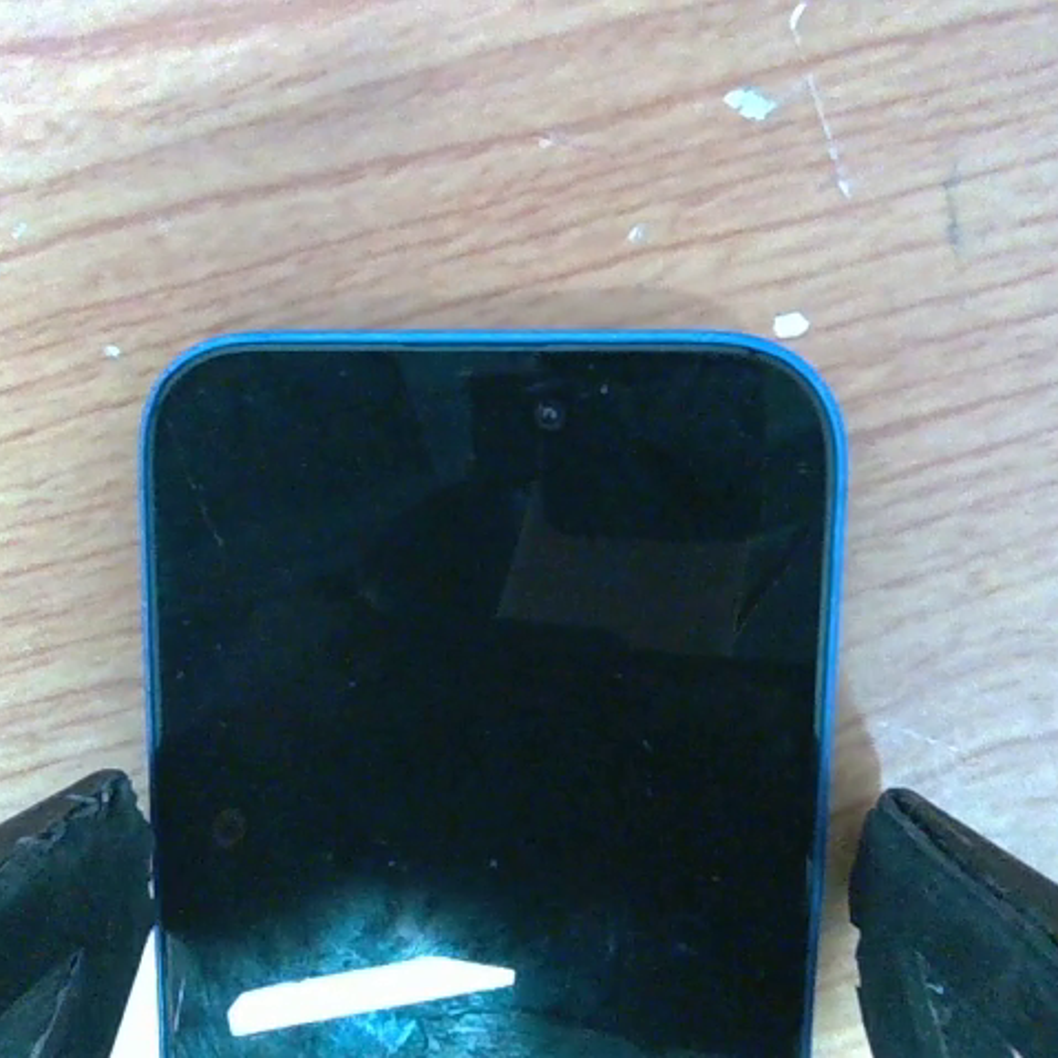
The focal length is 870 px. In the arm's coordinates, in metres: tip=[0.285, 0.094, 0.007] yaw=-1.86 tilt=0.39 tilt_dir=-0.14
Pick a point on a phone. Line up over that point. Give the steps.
Phone: at (491, 593)
Where the gripper would land: (507, 818)
Offset right in the picture ≈ -0.002 m
Offset up in the picture ≈ 0.027 m
Picture right, in the arm's axes = (cos(yaw), sin(yaw)) = (cos(-1.86), sin(-1.86)) = (-0.285, -0.958)
Picture up, in the arm's axes = (-sin(yaw), cos(yaw)) = (0.958, -0.285)
Move = offset right × picture right + offset up × picture up = -0.002 × (-0.285, -0.958) + 0.027 × (0.958, -0.285) = (0.026, -0.006) m
Goal = tip + move = (0.285, 0.094) + (0.026, -0.006) = (0.311, 0.088) m
Length of the move = √(0.026² + (-0.006)²) = 0.027 m
Lined up before the move (within 0.02 m)? 0.027 ≥ 0.02, so no
